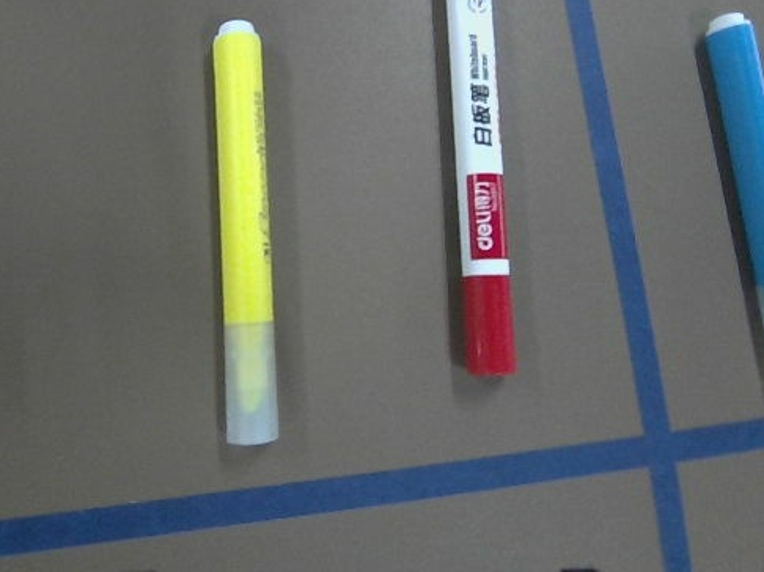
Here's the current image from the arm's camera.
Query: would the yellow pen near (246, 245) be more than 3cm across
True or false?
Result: false
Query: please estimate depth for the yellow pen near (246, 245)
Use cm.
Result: 22.5
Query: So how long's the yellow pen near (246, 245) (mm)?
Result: 133
